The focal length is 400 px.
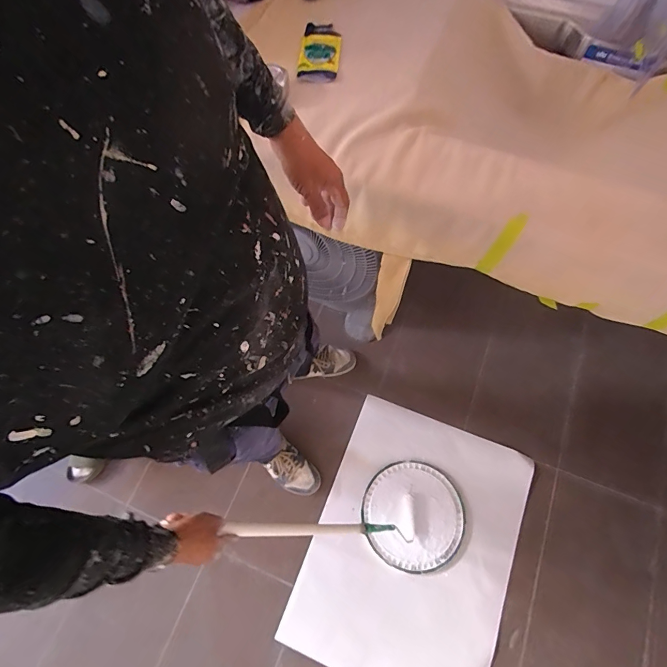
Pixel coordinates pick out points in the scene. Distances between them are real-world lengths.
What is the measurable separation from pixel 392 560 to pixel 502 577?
332 millimetres

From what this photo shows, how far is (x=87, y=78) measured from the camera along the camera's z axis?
0.151 meters

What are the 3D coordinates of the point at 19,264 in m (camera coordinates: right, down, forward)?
(-0.113, -0.025, 0.143)

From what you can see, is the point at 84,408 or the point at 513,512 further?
the point at 513,512

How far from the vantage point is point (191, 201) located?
0.212 metres

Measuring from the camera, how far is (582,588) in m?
1.199

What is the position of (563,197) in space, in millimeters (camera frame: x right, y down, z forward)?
(337, -199, 586)

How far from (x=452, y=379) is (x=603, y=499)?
60.3 centimetres

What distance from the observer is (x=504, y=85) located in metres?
0.824

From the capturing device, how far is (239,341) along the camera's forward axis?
302mm

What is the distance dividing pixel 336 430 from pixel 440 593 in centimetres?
56.5

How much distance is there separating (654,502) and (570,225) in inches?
49.73

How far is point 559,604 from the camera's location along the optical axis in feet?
3.890

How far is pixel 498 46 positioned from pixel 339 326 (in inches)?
36.80

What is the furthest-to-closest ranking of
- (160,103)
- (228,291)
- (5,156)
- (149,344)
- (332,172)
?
1. (332,172)
2. (228,291)
3. (149,344)
4. (160,103)
5. (5,156)

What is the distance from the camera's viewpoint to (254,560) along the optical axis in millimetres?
1222

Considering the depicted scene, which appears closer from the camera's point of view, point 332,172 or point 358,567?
point 332,172

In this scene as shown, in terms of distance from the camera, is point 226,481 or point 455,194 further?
point 226,481

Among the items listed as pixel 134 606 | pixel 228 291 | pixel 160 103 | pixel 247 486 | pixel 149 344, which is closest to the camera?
pixel 160 103

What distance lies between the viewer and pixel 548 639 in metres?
1.155

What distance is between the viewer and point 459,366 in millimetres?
1414

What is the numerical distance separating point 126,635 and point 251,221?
173.4 centimetres

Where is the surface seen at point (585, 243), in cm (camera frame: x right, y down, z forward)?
(34.2, -12.2, 54.4)
